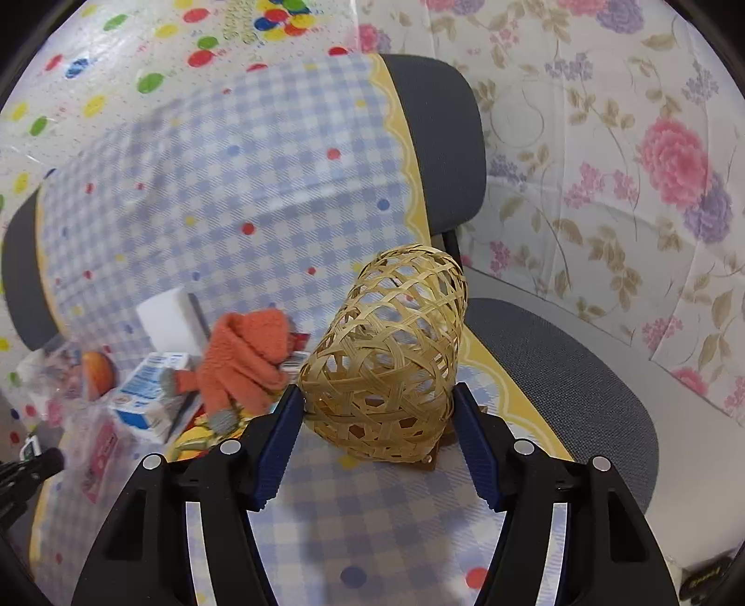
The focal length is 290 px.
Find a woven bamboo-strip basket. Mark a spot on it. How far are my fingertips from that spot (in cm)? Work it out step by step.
Where the fingertips would meet: pixel (378, 397), depth ≈ 12.9 cm
Woven bamboo-strip basket: pixel (387, 359), depth ≈ 10.7 cm
Forward = object depth - fingertip depth = 10.7 - 12.9 = -2.2 cm
Right of the fingertips ≈ 0.3 cm
Down from the fingertips ≈ -2.1 cm
Total distance = sqrt(forward^2 + right^2 + down^2) = sqrt((-2.2)^2 + 0.3^2 + (-2.1)^2) = 3.1 cm
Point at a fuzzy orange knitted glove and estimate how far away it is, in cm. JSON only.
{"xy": [247, 359], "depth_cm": 24.4}
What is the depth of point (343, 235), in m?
0.32
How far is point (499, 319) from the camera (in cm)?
30.7
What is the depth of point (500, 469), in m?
0.07
